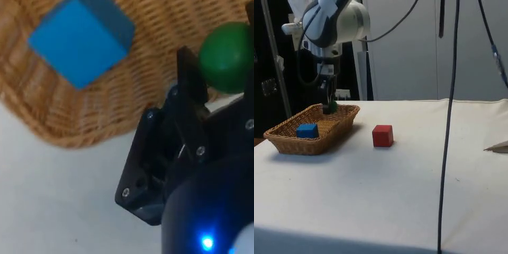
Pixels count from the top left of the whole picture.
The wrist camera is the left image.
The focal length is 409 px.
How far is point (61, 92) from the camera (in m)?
0.347
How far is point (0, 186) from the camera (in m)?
0.441
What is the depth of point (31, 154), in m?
0.417
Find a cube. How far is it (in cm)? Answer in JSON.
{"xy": [82, 31], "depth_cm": 27.7}
